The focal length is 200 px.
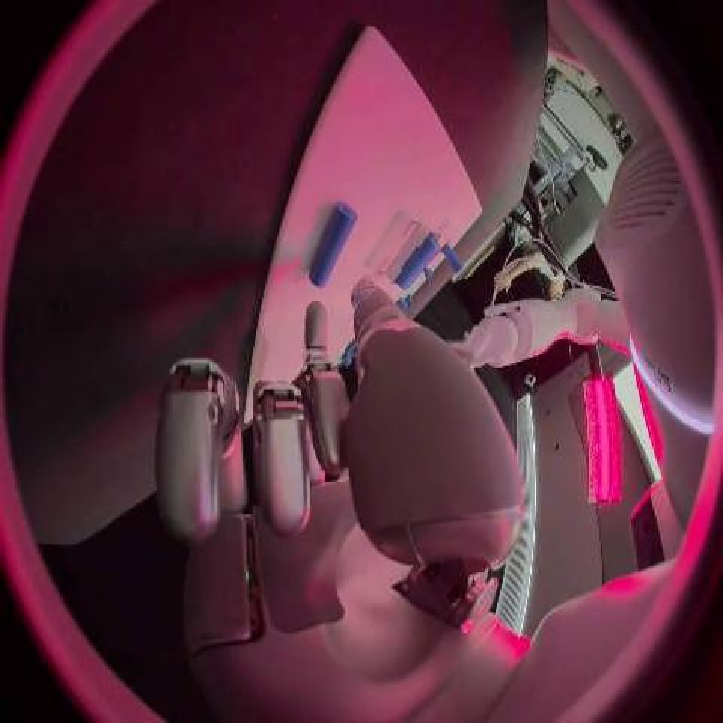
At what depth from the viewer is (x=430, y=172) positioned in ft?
0.452

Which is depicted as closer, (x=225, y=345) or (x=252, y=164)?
(x=252, y=164)

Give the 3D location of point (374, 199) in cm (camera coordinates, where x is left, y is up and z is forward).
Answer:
(-1.3, 9.3, 12.8)

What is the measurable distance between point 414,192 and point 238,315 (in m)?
0.164

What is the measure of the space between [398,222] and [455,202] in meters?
0.117

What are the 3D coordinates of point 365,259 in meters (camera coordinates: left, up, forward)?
(-0.009, 0.079, 0.186)

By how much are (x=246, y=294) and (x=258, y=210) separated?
0.051m

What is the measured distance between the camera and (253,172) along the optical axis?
0.067m

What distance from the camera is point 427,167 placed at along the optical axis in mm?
131

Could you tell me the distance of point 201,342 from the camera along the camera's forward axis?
0.380 ft

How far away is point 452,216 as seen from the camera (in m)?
0.237

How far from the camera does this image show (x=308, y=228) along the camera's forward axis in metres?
0.111

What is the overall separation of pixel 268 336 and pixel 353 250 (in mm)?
96

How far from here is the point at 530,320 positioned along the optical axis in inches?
13.72

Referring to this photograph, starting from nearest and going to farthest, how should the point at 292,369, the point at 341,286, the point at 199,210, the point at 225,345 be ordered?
1. the point at 199,210
2. the point at 225,345
3. the point at 341,286
4. the point at 292,369

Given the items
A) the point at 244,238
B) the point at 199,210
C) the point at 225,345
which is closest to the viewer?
the point at 199,210

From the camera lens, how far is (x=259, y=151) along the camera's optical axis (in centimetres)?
6.1

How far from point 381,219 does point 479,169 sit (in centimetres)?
16.6

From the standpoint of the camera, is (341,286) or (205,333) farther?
(341,286)

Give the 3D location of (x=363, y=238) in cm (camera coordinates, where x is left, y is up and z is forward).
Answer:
(-0.7, 8.3, 15.9)

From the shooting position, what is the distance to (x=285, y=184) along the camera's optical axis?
82 millimetres

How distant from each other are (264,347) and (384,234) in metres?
0.140
